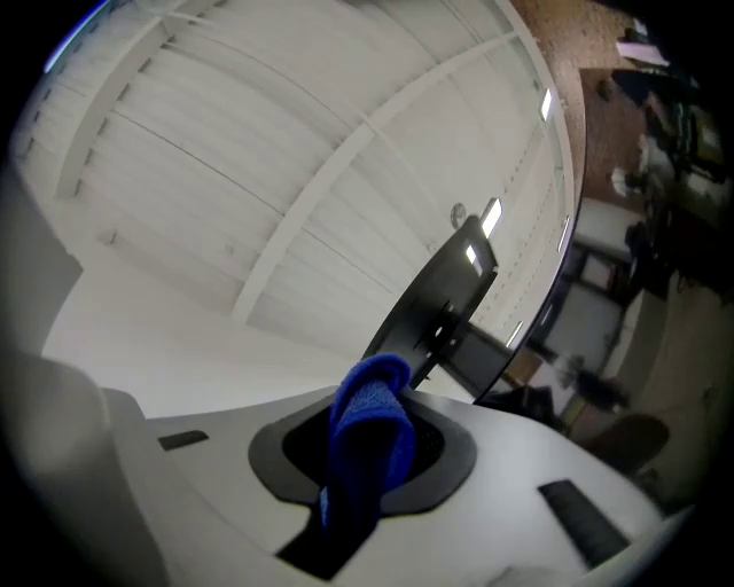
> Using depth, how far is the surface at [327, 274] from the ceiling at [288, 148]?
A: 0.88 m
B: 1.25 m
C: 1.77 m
A
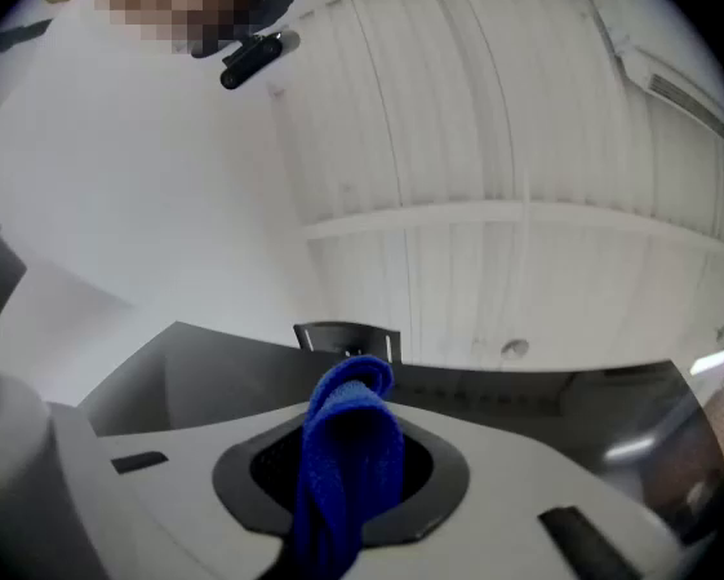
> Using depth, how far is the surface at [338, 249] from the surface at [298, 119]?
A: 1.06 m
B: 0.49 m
A
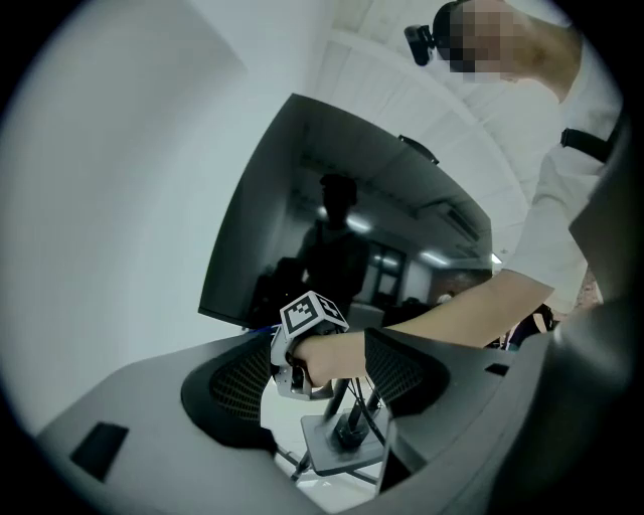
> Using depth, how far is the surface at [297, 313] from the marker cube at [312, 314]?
0.03 m
